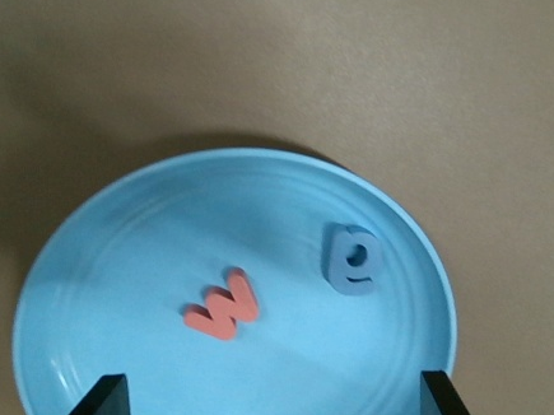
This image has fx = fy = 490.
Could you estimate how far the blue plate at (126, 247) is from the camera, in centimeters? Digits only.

22.3

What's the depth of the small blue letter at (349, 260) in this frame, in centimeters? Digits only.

22.9

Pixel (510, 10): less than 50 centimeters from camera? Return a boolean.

True

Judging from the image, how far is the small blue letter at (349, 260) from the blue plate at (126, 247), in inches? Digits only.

4.0

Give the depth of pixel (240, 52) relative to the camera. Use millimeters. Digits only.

206

